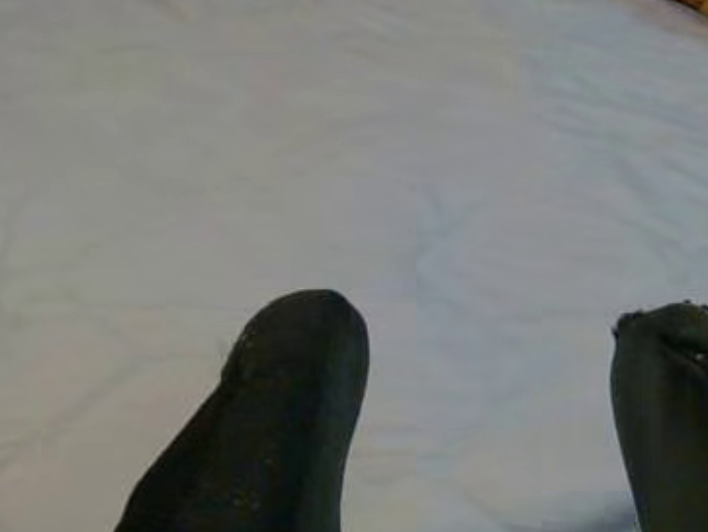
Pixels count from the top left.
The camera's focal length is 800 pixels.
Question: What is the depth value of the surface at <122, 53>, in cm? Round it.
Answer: The surface at <122, 53> lies at roughly 65cm from the camera.

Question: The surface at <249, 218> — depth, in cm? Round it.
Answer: In camera coordinates, the surface at <249, 218> has a depth of 47cm.

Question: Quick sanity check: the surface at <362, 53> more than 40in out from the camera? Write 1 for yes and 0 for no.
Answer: 0

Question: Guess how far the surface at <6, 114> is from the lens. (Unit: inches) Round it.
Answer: Relative to the camera, the surface at <6, 114> sits at a depth of 23in.

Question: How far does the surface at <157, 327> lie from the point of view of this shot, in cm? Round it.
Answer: The camera is separated from the surface at <157, 327> by 41cm.

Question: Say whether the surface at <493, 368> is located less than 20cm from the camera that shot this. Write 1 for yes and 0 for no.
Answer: 0

